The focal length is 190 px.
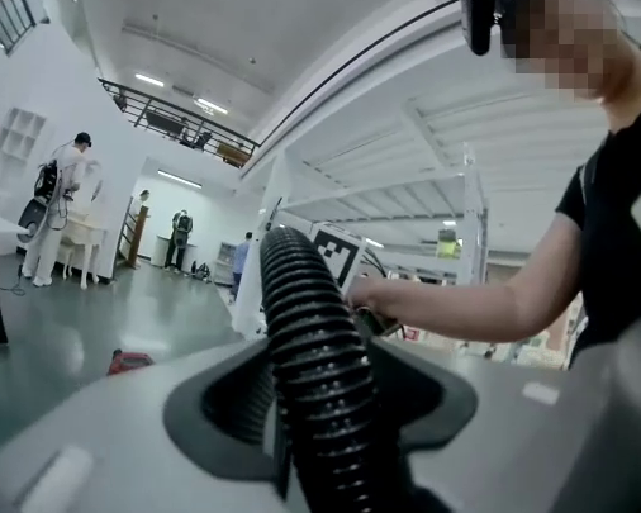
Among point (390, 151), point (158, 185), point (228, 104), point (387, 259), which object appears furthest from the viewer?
point (228, 104)

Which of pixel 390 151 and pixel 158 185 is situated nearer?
pixel 390 151

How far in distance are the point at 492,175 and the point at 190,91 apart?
9.43 meters

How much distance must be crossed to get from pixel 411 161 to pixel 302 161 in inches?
69.96

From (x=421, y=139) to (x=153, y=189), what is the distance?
20.495 ft

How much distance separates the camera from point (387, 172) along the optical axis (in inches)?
108.87

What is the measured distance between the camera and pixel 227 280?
5.56 meters

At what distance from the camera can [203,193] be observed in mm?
5015

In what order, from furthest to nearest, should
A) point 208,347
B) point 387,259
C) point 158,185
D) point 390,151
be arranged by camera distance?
point 158,185 → point 390,151 → point 208,347 → point 387,259

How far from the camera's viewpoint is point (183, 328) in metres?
1.82

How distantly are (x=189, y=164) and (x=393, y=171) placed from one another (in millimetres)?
4592

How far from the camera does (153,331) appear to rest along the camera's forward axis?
1.52 meters

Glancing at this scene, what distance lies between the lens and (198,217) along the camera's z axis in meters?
4.99

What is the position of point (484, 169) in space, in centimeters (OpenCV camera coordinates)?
(209.3, -107.7, 183.7)

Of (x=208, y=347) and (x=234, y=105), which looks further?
(x=234, y=105)

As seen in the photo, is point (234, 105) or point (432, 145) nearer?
point (432, 145)

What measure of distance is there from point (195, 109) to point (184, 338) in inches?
337.84

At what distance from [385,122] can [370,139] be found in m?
0.39

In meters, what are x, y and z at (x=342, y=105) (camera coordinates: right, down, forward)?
(0.202, -1.347, 1.414)

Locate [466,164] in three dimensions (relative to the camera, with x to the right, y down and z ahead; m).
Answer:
(0.663, -0.407, 0.680)

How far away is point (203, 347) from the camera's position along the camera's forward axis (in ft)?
5.32

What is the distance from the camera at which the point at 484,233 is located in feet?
3.42

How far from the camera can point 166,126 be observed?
336.4 centimetres
